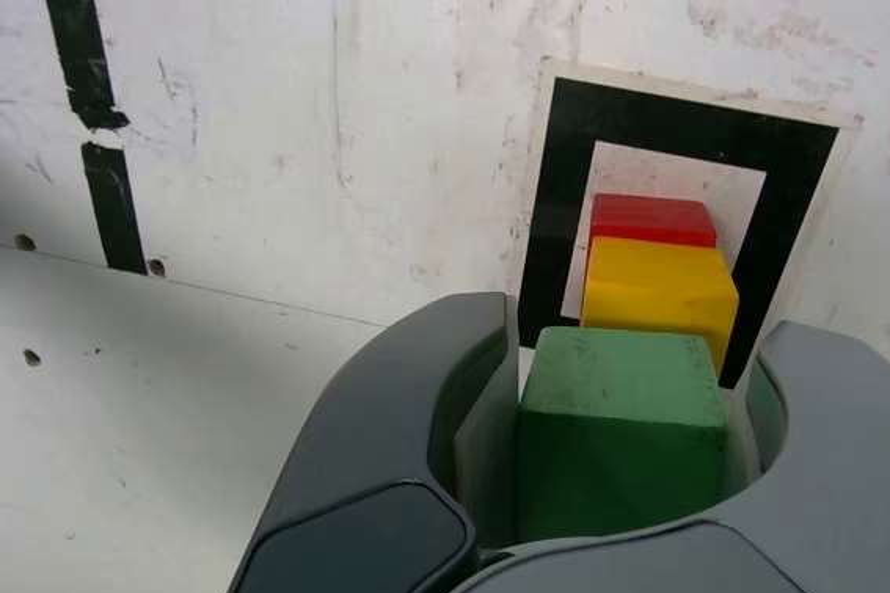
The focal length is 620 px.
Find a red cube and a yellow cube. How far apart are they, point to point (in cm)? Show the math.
Red cube: pixel (650, 217), depth ≈ 19.8 cm
Yellow cube: pixel (660, 291), depth ≈ 15.4 cm
Offset across the image ≈ 3.1 cm
Depth offset = 19.8 - 15.4 = 4.4 cm
Straight-line distance = √(offset across the image² + depth offset²) = √(3.1² + 4.4²) = 5.4 cm
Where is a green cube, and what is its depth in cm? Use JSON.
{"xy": [620, 424], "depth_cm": 11.0}
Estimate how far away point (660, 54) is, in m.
0.199
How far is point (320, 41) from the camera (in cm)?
21.6
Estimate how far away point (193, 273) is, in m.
0.275
